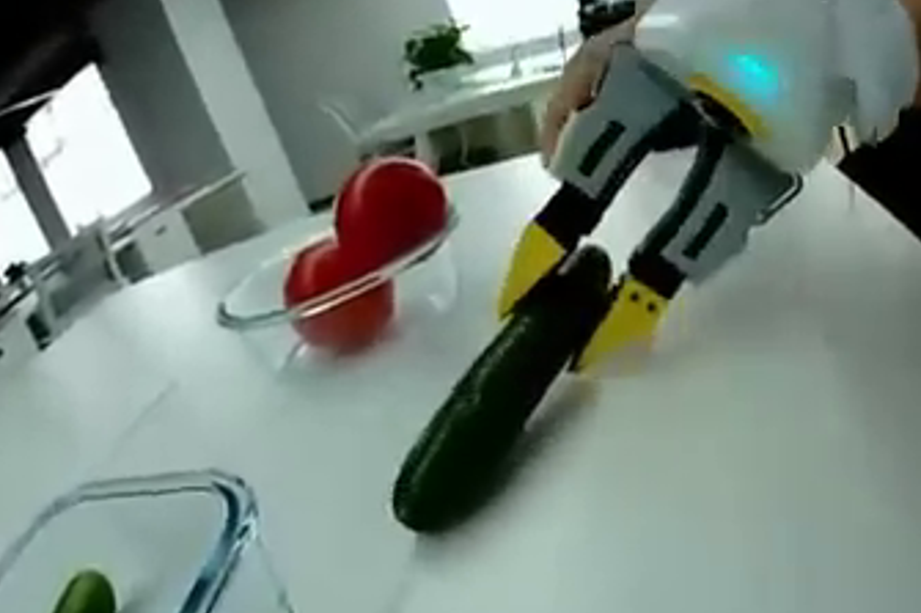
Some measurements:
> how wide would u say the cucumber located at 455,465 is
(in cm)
3.1
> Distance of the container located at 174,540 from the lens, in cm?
27.1
